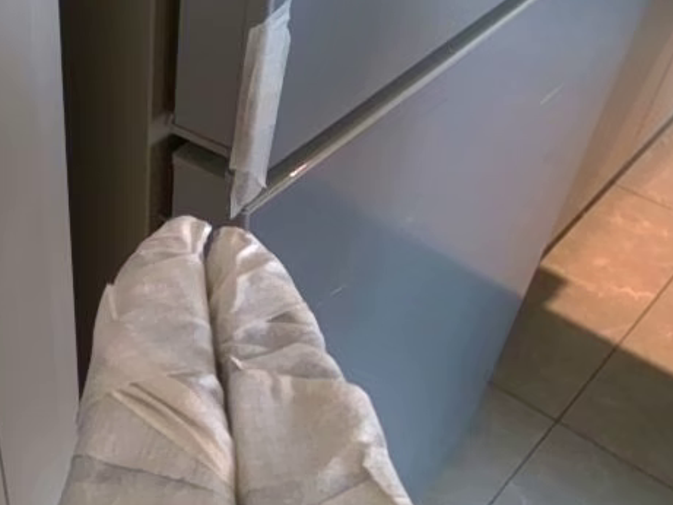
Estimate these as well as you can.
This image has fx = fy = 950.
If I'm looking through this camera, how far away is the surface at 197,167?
Approximately 44.7 centimetres.

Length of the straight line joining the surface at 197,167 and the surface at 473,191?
Approximately 35.4 centimetres.

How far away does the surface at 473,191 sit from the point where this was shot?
Approximately 76.2 centimetres.

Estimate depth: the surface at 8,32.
Approximately 35.3 centimetres.

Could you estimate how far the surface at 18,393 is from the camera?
Approximately 47.4 centimetres.

